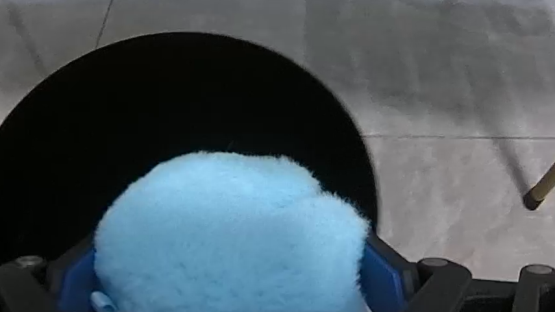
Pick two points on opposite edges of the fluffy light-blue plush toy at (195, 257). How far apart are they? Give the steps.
Real size ≈ 6.6 cm
Edges: (95, 253), (358, 266)
Size in pixels = √((358 − 95)² + (266 − 253)²) = 263 px
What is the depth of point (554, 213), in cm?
48.9
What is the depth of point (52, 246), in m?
0.31
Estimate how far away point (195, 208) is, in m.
0.12
